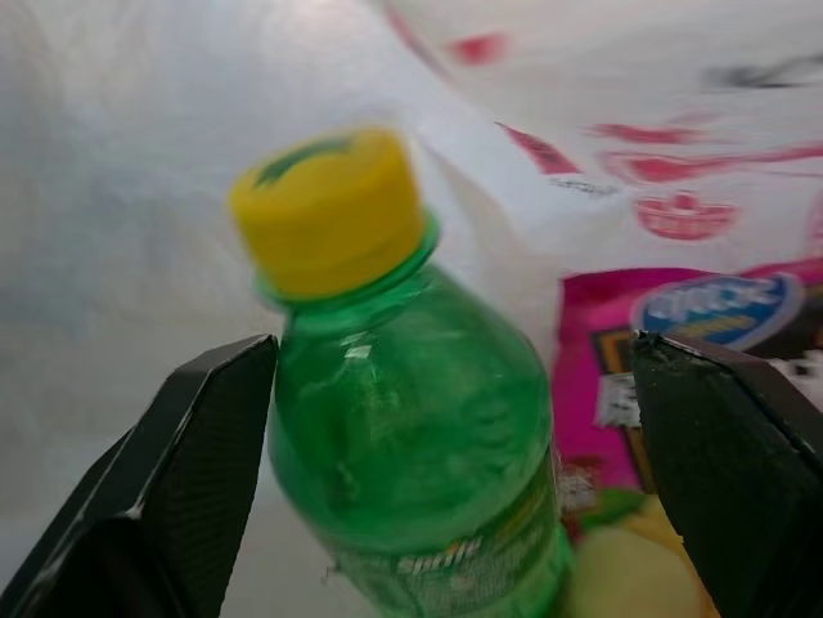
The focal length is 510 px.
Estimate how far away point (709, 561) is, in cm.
7.5
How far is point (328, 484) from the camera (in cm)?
9.5
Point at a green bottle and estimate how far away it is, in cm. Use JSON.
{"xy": [412, 425], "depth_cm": 9.0}
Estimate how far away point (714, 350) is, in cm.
7.9
